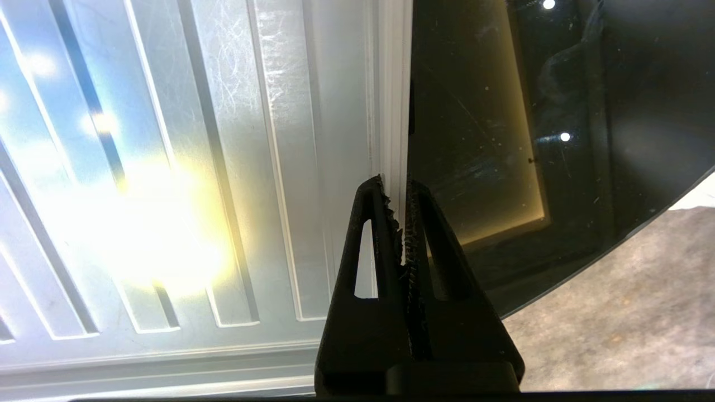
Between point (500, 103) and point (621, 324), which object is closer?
point (500, 103)

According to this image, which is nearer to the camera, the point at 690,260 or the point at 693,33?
the point at 693,33

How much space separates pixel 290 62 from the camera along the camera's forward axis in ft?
0.457

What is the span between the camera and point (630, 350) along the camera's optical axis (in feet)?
2.795

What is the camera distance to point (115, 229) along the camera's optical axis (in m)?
0.163

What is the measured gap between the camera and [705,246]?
0.726 m

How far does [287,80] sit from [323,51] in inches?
0.70

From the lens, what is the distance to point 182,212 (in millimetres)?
162

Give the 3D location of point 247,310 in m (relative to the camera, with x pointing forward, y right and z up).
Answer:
(0.187, -0.056, -0.058)

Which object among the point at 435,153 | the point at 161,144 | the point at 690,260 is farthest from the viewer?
the point at 690,260

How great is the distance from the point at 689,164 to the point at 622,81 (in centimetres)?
6.9

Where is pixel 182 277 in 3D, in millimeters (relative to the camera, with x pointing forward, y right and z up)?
(176, -85, -39)

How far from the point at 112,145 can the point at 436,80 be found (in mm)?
140

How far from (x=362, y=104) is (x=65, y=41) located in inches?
4.36

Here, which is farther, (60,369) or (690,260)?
(690,260)

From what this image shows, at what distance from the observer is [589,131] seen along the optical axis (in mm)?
174

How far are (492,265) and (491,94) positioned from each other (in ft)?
0.329

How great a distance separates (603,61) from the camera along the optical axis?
158 mm

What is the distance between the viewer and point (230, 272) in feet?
0.582

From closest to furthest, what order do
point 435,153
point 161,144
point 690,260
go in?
point 161,144 → point 435,153 → point 690,260

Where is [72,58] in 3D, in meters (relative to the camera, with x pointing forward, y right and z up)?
(0.134, -0.105, 0.052)

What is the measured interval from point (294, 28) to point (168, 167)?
0.078m

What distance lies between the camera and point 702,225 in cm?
70.2
